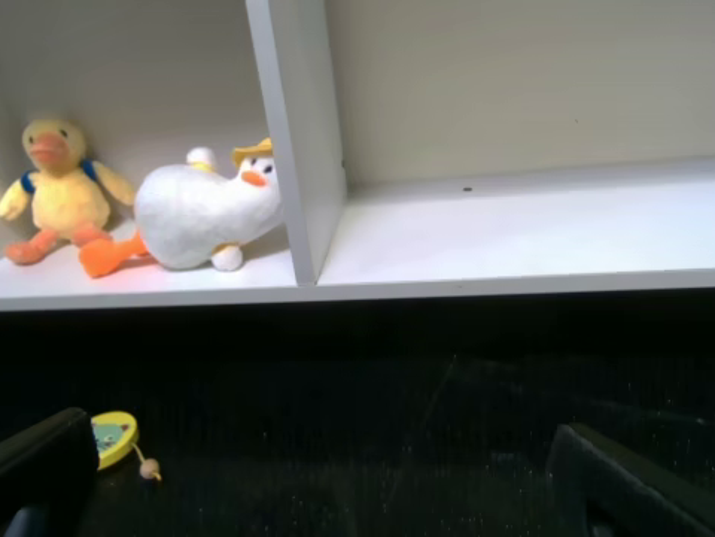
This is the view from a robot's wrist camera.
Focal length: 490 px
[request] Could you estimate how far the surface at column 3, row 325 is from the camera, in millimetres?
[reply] 499 mm
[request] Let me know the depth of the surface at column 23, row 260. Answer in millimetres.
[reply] 402 mm
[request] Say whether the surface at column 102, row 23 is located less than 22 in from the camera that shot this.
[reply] Yes
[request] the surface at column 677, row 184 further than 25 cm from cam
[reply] Yes
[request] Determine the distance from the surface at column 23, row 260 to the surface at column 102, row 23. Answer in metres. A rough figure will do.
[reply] 0.21 m
